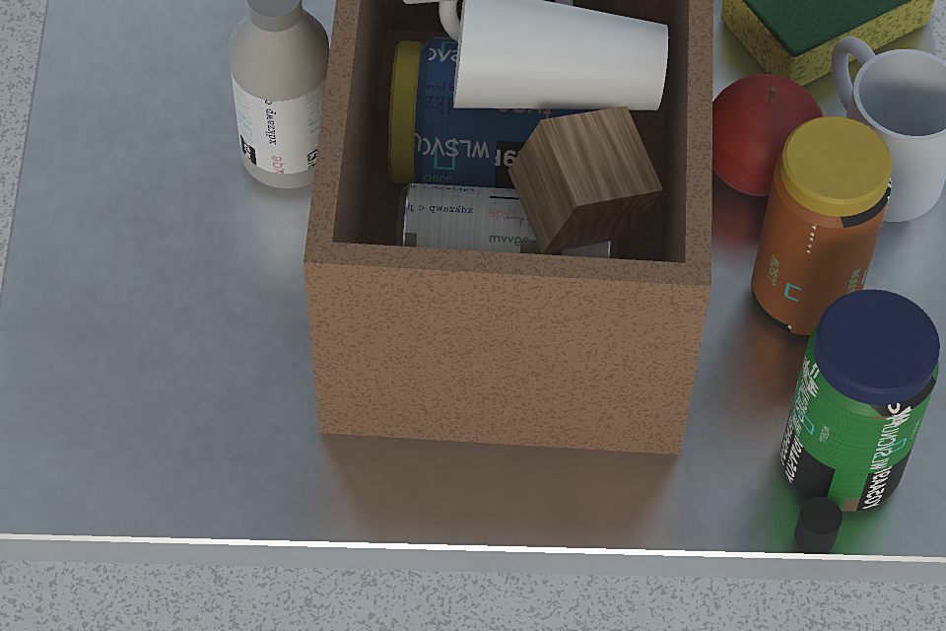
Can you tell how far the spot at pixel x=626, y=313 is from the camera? 3.7 feet
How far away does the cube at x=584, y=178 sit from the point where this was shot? 3.9 feet
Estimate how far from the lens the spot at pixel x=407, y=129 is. 4.2 feet
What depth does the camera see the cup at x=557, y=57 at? 3.9 feet
